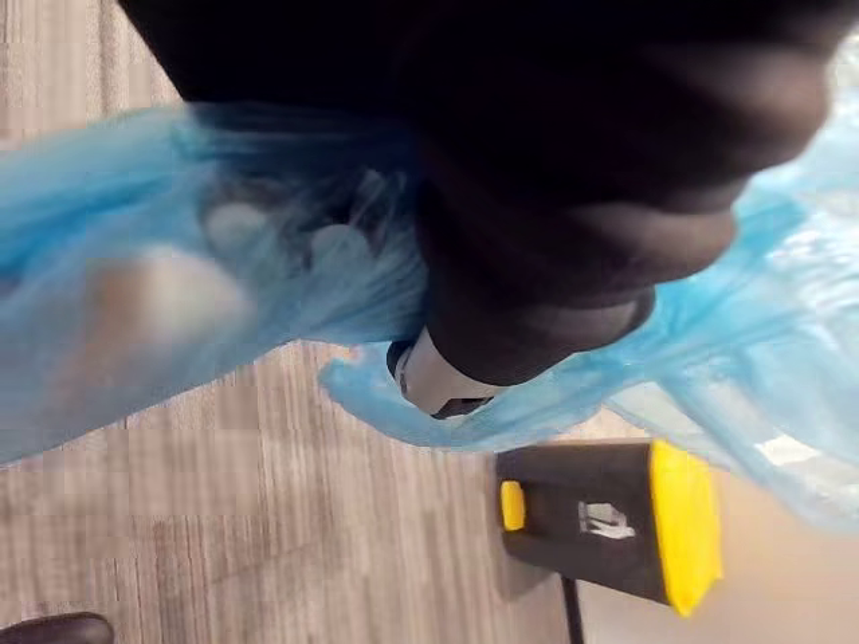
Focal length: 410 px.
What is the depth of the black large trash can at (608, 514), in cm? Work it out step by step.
Actual size ≈ 32.6 cm
Edge pixels: (608, 443), (608, 586)
Size in pixels = 586 - 443 = 143 px
Depth = focal length · actual size / size in pixels = 410 · 32.6 / 143 = 93.5 cm
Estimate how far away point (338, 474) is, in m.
0.81
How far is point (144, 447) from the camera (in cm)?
59.0
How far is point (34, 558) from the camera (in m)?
0.49
